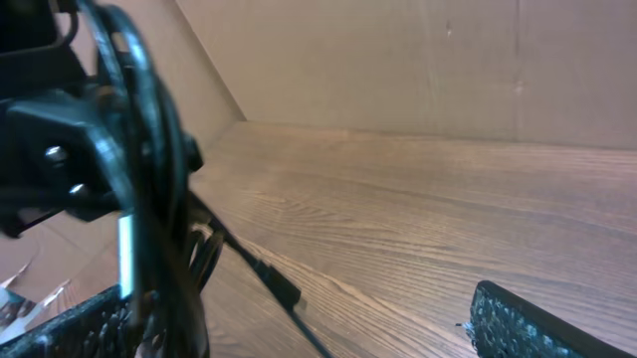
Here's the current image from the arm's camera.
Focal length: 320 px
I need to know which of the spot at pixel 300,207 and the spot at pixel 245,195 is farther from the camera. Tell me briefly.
Farther: the spot at pixel 245,195

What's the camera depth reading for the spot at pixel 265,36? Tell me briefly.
It's 0.787 m away.

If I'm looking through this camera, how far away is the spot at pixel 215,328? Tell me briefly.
Depth: 0.566 m.

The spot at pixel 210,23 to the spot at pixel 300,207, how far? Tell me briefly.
It's about 0.573 m.

